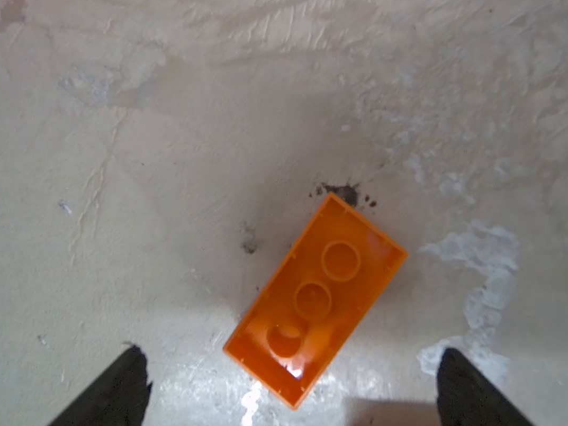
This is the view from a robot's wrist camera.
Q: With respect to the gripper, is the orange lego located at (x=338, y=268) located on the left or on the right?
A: Right
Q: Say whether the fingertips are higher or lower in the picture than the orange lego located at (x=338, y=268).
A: Lower
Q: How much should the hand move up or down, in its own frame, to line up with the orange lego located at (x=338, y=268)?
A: Up by 0.5 cm
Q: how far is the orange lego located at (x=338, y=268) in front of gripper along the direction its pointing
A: 3.6 cm
